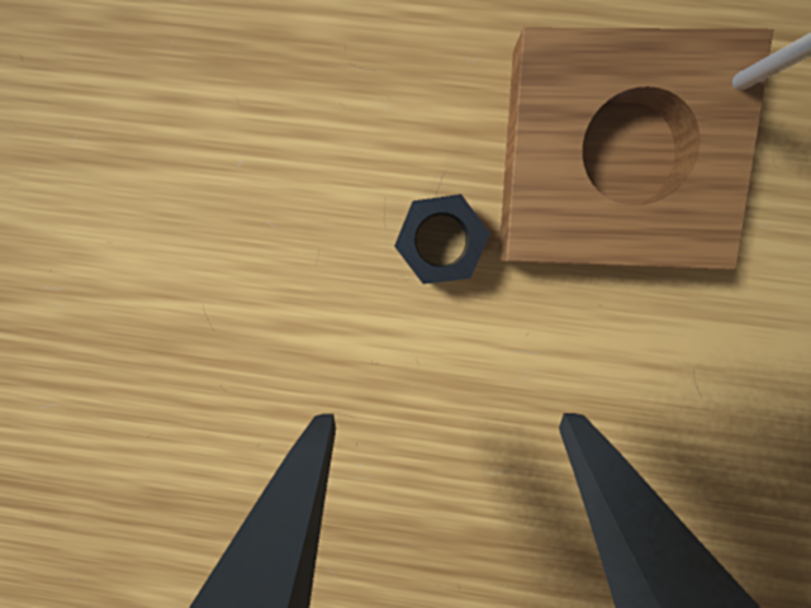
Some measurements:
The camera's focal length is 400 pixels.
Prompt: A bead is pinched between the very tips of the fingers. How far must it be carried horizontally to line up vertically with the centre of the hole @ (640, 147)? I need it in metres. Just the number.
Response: 0.107

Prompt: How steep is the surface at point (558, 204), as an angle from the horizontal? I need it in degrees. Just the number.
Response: 0

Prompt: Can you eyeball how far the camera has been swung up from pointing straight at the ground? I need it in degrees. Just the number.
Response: 9

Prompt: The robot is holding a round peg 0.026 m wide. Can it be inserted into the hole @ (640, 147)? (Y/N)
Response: Y

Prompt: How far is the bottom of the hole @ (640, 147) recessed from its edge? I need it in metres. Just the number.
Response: 0.015

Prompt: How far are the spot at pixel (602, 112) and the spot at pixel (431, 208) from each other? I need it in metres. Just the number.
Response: 0.077

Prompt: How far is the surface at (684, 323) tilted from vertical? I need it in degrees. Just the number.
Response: 90

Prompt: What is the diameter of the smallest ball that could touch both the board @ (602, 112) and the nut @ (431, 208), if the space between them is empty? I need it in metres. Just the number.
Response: 0.007

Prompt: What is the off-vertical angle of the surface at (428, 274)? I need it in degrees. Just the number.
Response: 89

